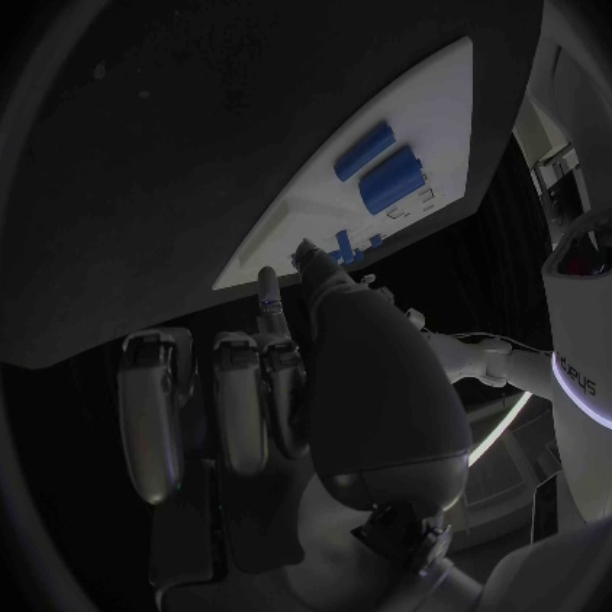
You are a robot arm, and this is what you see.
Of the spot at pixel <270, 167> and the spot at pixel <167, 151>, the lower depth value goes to the spot at pixel <167, 151>.
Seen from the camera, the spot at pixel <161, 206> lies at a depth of 4.7 inches.
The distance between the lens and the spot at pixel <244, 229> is 8.3 inches.
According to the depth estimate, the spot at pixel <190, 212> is 5.6 inches from the camera.
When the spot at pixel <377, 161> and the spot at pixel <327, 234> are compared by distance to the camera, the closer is the spot at pixel <377, 161>.
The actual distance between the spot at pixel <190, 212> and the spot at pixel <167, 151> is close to 2.4 inches.
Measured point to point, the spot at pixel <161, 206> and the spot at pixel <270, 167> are 3.4 inches apart.
